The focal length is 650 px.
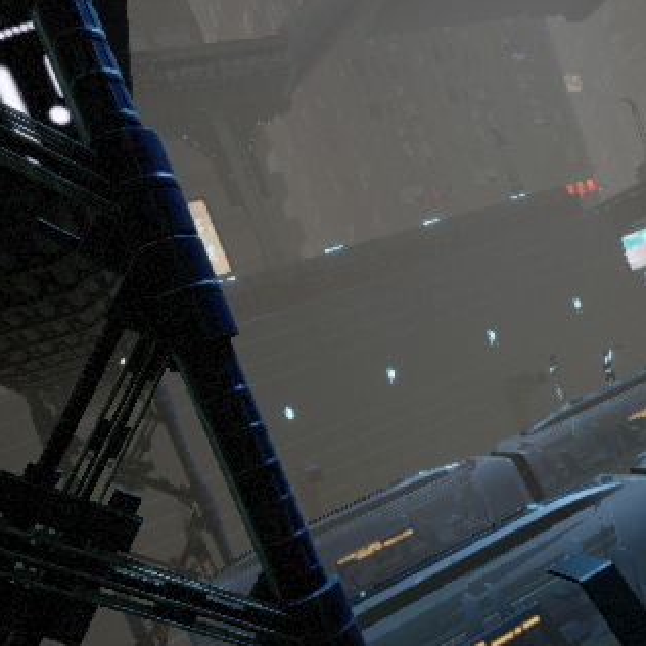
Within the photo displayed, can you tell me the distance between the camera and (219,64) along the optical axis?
3452 centimetres

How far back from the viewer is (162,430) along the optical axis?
3007 cm

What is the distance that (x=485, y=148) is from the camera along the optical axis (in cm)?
4787

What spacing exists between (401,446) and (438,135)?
2599cm

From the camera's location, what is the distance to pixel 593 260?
36881 mm

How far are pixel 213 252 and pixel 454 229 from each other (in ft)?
50.6

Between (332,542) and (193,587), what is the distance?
12.3 meters

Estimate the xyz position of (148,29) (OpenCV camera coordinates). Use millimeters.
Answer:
(-9294, -16266, 43002)

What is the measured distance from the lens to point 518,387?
107 ft

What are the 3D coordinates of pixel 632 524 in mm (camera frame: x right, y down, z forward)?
(5065, 3284, 9672)

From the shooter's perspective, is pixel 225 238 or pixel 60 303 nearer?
pixel 60 303

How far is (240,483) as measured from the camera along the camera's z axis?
13.9ft

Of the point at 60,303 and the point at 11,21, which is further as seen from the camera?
the point at 60,303

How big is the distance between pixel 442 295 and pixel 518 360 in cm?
552

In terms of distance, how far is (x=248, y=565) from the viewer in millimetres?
13850

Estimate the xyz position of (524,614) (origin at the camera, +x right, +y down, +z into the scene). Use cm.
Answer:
(240, 350, 717)

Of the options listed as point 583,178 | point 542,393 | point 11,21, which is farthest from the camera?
point 583,178

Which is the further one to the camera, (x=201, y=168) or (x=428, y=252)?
(x=201, y=168)

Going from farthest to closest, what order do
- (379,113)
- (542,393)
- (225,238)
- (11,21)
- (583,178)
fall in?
(583,178) → (379,113) → (225,238) → (542,393) → (11,21)

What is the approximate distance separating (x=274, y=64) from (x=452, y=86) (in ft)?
57.7

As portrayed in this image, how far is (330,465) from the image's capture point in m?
31.3

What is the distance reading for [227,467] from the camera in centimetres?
439

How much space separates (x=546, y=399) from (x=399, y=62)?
27376mm
